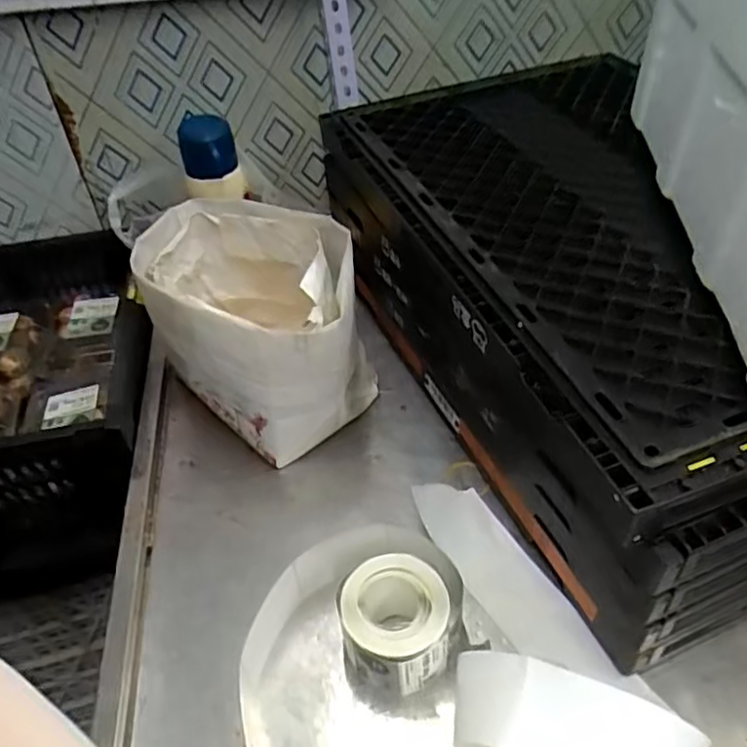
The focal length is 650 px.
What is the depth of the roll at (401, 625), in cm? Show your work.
Edges: (398, 552), (398, 696)
Actual span ≈ 11.0 cm
Span in the image = 696 − 552 = 144 px
Depth = focal length × actual span / span in the image = 650 × 11.0 / 144 = 49.7 cm
